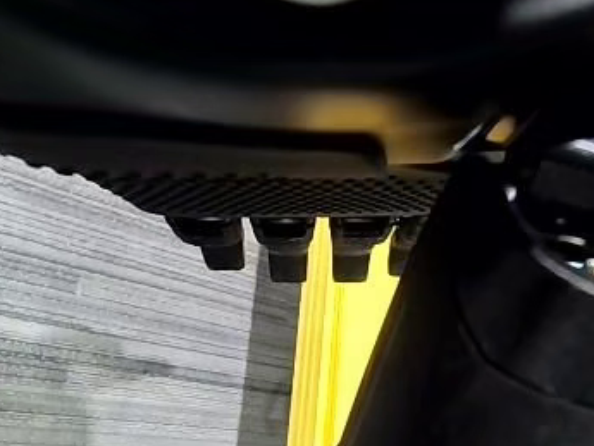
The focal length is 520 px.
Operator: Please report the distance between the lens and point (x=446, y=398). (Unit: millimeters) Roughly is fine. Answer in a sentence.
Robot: In camera coordinates, point (x=446, y=398) has a depth of 65mm.
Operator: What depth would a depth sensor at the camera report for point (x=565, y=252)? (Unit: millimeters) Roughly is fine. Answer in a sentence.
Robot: From where the picture was taken, point (x=565, y=252) is about 59mm away.
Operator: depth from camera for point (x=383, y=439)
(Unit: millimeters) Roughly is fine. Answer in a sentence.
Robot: Point (x=383, y=439) sits 72mm from the camera.
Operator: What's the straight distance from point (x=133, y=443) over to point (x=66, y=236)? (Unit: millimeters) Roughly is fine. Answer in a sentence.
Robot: distance from point (x=133, y=443) to point (x=66, y=236) is roughly 243mm
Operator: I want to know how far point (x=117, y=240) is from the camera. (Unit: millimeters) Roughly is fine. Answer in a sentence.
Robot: The photo places point (x=117, y=240) at a depth of 630mm.
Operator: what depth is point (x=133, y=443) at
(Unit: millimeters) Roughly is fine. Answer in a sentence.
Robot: The z-distance from the camera to point (x=133, y=443) is 573mm.
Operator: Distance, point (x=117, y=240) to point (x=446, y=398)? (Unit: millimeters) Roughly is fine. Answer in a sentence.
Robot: The actual distance between point (x=117, y=240) and point (x=446, y=398) is close to 609mm.
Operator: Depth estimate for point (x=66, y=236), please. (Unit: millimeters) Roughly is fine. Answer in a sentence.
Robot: The depth of point (x=66, y=236) is 602mm.
